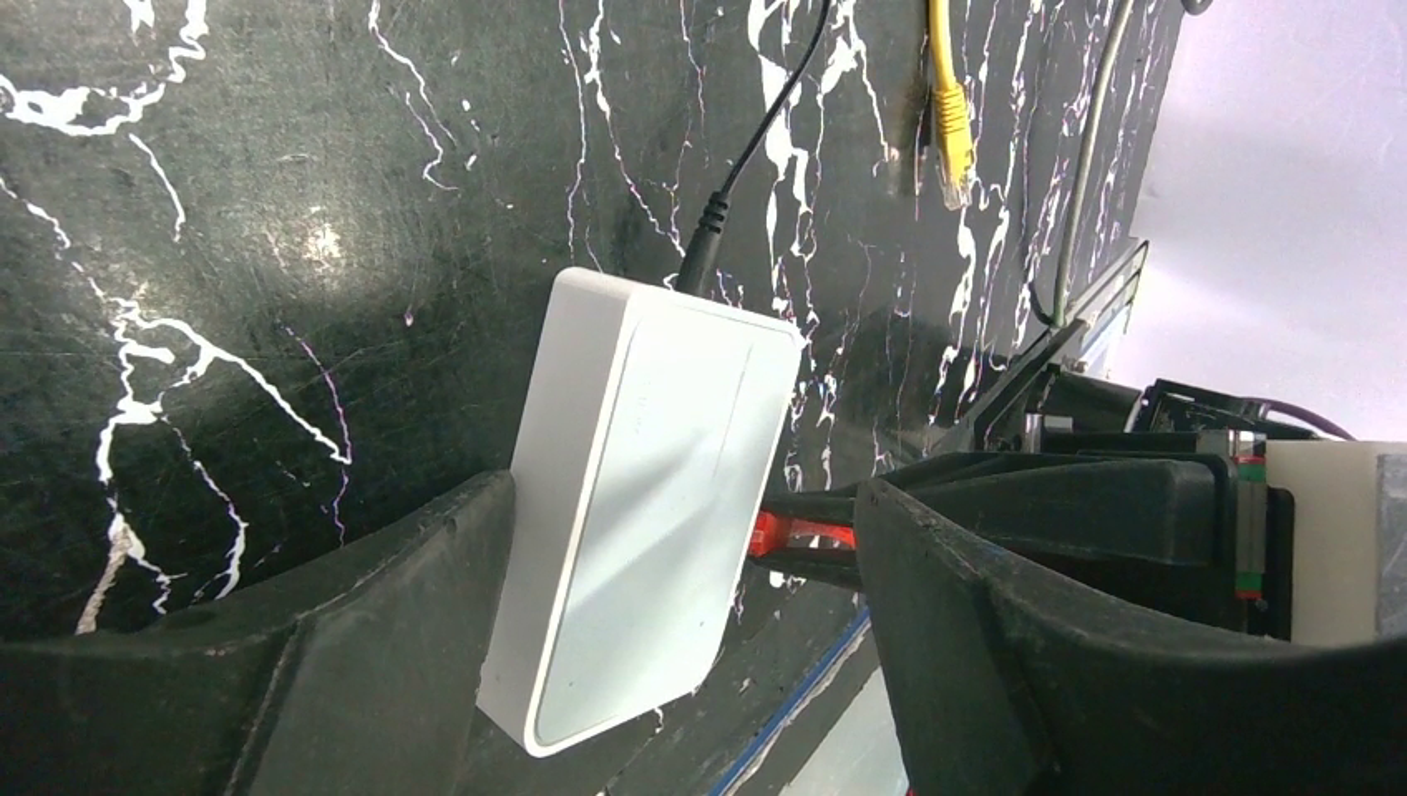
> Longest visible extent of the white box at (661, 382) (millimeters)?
approximately 99 millimeters
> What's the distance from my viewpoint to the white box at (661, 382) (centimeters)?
approximately 14.5 centimeters
